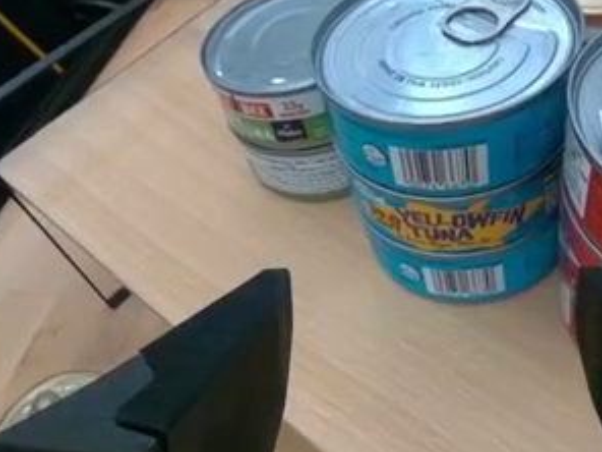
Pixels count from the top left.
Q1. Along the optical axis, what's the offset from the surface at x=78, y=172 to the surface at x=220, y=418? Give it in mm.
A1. -300 millimeters, approximately.

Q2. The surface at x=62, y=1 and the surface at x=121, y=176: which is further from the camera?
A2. The surface at x=62, y=1 is farther.

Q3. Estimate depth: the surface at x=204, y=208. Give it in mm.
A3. 329 millimeters.

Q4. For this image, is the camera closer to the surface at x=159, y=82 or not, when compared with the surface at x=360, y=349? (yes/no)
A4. no

